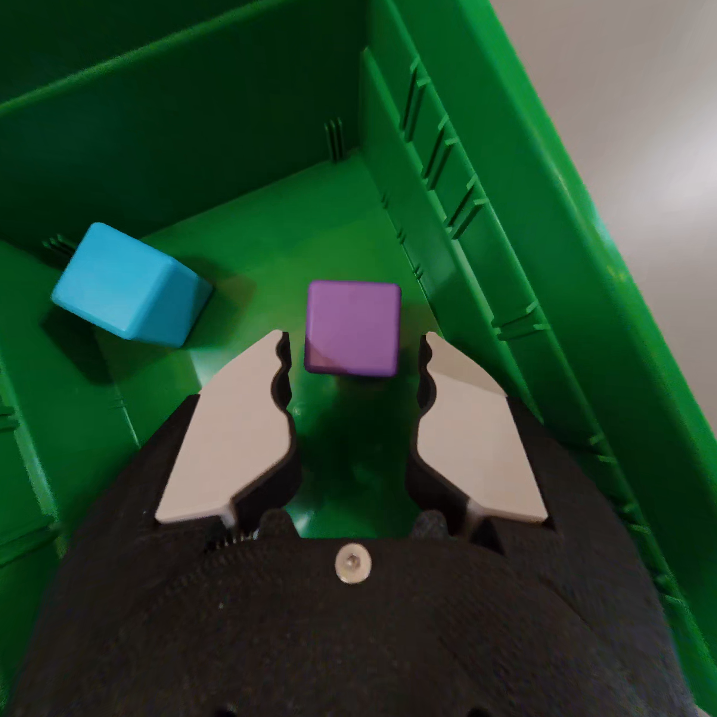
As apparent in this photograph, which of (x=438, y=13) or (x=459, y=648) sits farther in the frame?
(x=438, y=13)

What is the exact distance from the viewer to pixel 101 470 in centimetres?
14.4

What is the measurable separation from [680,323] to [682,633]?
0.519ft

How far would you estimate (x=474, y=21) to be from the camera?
0.258 ft

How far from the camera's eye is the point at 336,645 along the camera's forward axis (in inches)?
1.63

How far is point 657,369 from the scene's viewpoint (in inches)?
2.83

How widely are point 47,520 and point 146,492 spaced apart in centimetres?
9.8

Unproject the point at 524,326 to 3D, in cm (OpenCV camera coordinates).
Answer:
(5.9, -1.1, 10.7)

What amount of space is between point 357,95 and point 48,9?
11.3cm

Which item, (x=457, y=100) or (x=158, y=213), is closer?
(x=457, y=100)

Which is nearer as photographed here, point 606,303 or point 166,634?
point 166,634

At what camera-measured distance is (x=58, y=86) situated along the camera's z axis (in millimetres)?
104

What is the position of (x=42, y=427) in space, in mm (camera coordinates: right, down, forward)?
(-135, 29, 128)

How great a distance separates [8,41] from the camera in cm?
9.0

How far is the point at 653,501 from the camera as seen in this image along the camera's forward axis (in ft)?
0.284

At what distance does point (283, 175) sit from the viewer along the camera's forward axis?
0.581 ft

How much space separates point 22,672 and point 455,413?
90 mm

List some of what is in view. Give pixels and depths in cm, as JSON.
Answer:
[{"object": "green bin", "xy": [485, 248], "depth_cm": 11.0}, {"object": "purple cube", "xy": [352, 328], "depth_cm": 12.7}, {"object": "light blue cube", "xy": [128, 287], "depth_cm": 13.2}]
